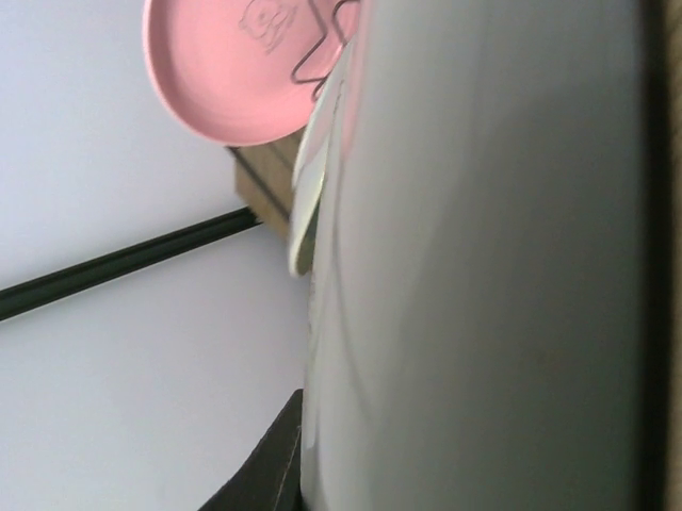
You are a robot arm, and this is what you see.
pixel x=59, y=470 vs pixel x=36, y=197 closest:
Pixel x=59, y=470
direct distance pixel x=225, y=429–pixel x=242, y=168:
40.2 centimetres
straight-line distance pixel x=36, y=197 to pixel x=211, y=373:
31.4 centimetres
